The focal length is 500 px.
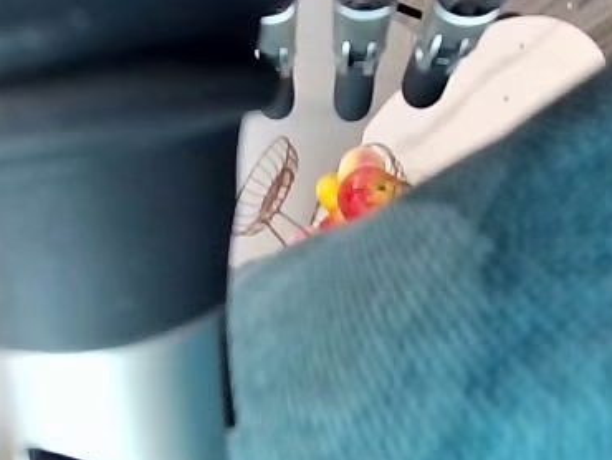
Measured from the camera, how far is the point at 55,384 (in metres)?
0.063

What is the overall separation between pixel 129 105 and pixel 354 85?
14.9cm

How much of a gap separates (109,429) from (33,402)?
0.011 m

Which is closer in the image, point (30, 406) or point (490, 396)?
point (30, 406)

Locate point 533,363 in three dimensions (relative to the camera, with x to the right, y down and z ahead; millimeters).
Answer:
(42, 25, 95)

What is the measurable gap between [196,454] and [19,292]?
0.036 metres

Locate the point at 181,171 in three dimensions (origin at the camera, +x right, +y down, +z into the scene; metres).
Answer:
(-0.014, -0.007, 0.056)

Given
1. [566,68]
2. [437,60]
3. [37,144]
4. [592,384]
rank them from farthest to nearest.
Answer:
[566,68], [437,60], [592,384], [37,144]

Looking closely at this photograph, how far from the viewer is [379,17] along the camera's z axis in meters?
0.152

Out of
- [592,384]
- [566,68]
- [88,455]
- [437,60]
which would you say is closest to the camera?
[88,455]

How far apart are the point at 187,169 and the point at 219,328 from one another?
0.094ft

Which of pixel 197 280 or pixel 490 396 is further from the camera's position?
pixel 490 396

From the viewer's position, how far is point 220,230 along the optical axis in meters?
0.067

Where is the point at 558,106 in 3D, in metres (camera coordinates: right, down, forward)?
(0.051, -0.025, 0.105)

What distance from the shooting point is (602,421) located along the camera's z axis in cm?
8.5

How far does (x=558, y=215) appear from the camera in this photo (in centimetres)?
10.1

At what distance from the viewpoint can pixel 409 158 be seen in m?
0.844

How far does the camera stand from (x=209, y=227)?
0.208ft

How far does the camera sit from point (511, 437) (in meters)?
0.092

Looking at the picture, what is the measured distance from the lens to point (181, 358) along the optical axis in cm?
6.7

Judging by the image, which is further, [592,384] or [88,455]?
[592,384]

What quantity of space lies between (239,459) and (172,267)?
9.3cm
